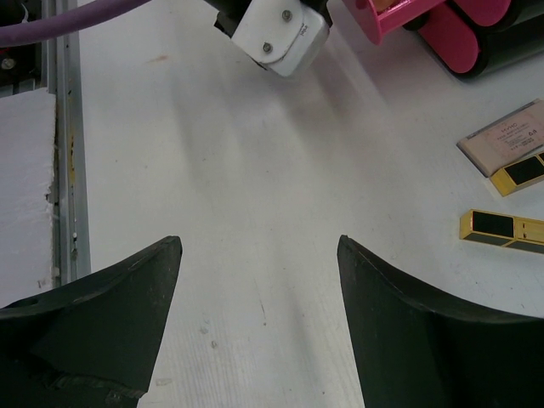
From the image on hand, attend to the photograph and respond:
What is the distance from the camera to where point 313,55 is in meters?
0.198

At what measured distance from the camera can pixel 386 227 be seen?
12.59 inches

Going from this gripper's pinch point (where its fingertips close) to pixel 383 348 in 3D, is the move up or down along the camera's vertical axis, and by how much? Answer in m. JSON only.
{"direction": "down", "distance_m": 0.022}

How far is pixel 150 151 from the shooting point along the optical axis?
0.377 metres

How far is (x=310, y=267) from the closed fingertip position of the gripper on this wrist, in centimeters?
17.1

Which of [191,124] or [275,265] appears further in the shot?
[191,124]

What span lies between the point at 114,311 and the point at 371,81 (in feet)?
1.257

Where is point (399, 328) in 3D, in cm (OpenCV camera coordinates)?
(3.1, 2.9, 8.0)

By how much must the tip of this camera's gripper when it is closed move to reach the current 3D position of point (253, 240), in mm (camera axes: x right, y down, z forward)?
(-12, 15, 176)

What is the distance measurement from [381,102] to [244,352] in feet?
0.984

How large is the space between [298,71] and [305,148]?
16.2 centimetres

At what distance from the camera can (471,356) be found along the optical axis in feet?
0.172

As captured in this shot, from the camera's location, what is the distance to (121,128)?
39.4cm

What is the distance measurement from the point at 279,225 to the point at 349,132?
0.132m

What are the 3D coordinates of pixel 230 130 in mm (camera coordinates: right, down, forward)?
(-47, -89, 379)

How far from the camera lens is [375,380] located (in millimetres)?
98

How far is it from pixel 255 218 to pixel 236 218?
0.019m

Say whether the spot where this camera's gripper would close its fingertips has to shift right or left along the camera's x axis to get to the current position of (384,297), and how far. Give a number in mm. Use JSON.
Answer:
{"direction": "right", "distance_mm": 37}

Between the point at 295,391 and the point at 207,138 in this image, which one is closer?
the point at 295,391

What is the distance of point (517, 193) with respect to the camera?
12.65 inches

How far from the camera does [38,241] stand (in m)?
0.341

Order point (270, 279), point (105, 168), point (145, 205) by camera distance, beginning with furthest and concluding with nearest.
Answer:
1. point (105, 168)
2. point (145, 205)
3. point (270, 279)

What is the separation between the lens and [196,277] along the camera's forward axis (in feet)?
1.038

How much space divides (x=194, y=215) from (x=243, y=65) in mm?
206

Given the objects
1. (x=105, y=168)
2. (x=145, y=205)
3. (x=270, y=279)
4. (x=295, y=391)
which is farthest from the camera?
(x=105, y=168)

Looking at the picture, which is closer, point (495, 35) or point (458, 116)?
point (495, 35)

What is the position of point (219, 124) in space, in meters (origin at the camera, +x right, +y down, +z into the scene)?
(-0.061, -0.097, 0.383)
